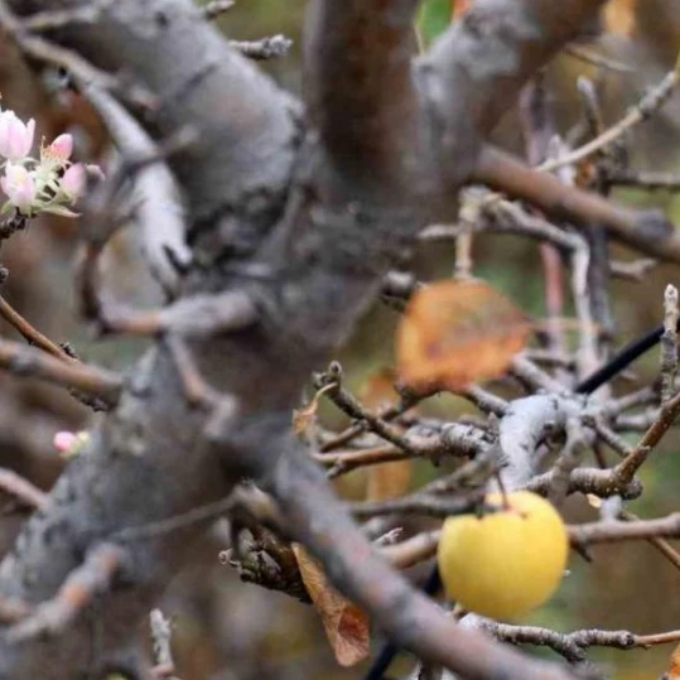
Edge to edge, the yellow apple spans 44 mm.
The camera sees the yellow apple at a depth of 626 mm.
